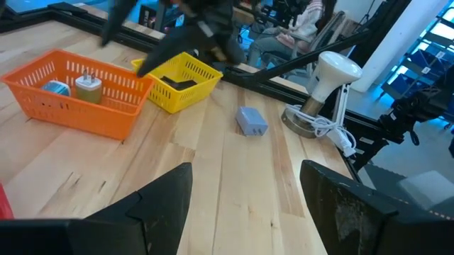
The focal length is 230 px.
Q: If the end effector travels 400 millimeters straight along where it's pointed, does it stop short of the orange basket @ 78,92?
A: No
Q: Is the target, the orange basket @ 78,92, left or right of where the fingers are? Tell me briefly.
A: Relative to the gripper, the orange basket @ 78,92 is on the left.
